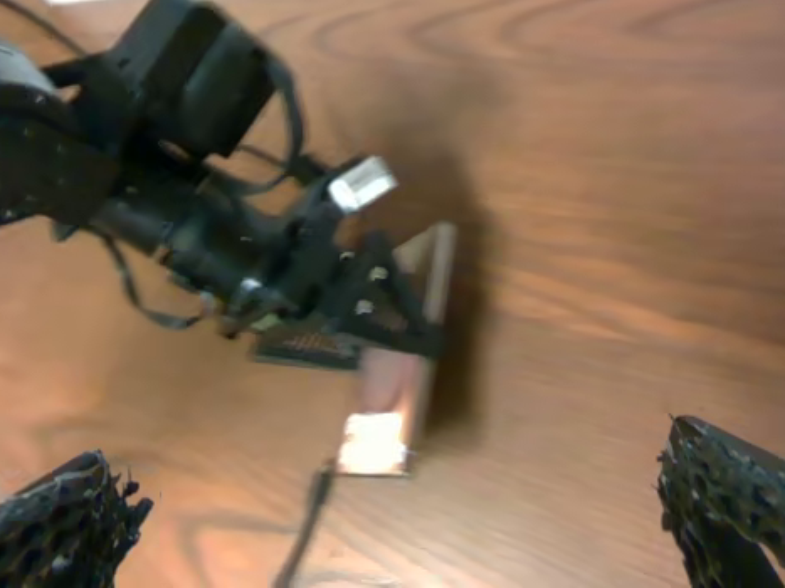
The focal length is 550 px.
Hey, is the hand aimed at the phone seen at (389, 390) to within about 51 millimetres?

no

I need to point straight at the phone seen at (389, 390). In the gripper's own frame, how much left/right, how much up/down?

right 10 millimetres; down 119 millimetres

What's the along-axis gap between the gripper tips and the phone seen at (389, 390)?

~193 millimetres

